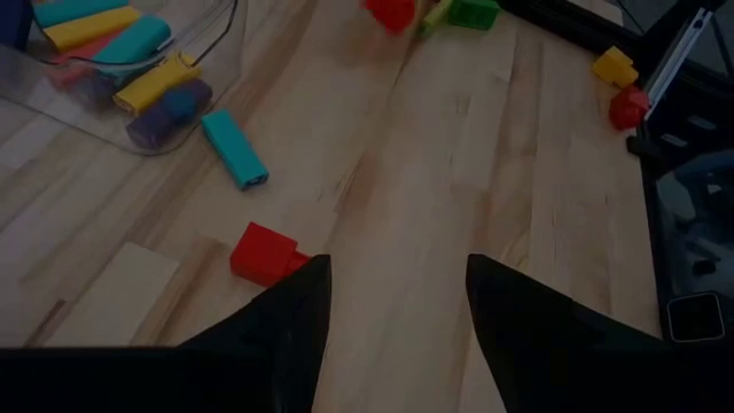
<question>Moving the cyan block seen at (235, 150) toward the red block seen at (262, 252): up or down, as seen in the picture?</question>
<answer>down</answer>
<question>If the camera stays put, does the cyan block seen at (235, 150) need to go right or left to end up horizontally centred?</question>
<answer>right</answer>
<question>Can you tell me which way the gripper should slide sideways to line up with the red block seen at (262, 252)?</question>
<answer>left</answer>
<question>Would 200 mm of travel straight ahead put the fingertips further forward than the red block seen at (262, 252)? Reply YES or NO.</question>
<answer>YES</answer>
